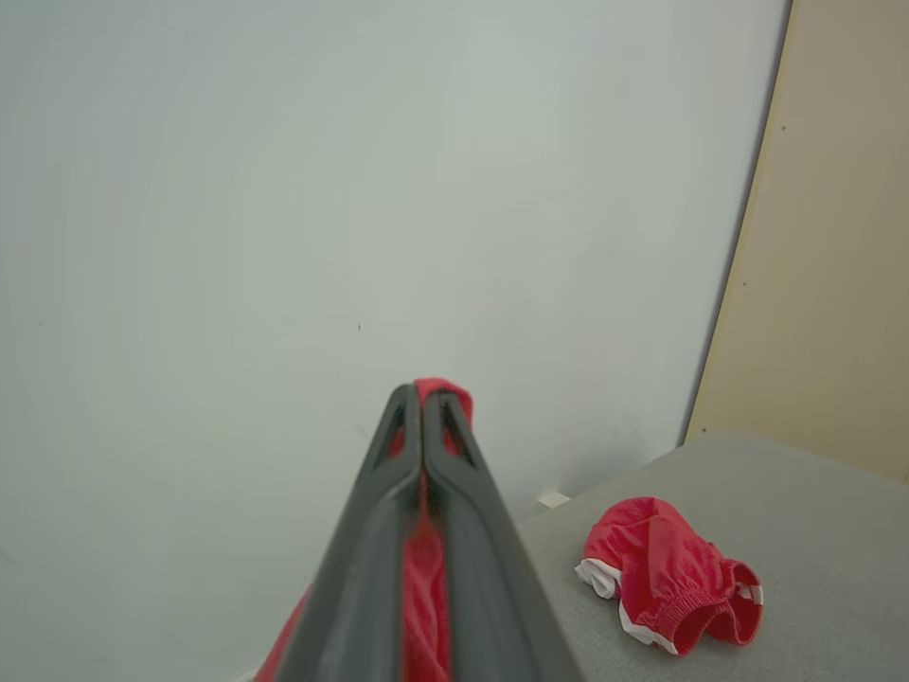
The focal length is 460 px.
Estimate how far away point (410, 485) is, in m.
0.08
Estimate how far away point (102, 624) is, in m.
0.53
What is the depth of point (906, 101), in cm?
92.3
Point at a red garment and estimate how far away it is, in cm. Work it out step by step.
Pixel: (689, 590)
Edge pixels: (631, 634), (706, 541)
Apparent size = sqrt((706 - 631)**2 + (634 - 541)**2) = 119 px
Physical size ~ 12.3 cm
Distance = focal length * physical size / apparent size = 460 * 12.3 / 119 = 47.5 cm
